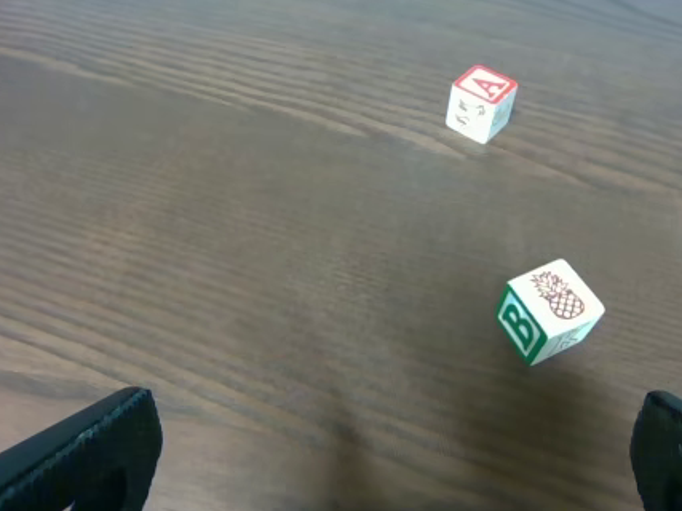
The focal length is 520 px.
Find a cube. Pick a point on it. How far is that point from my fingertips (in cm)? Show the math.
Where the fingertips would meet: at (387, 417), depth ≈ 9.5 cm
Cube: at (550, 307), depth ≈ 21.1 cm
Forward = object depth − fingertip depth = 21.1 − 9.5 = 11.6 cm
Right of the fingertips ≈ 6.5 cm
Down from the fingertips ≈ -0.4 cm
Total distance = √(forward² + right² + down²) = √(11.6² + 6.5² + (-0.4)²) = 13.3 cm
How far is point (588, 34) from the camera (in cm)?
40.8
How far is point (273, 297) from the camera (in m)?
0.241
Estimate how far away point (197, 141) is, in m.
0.303
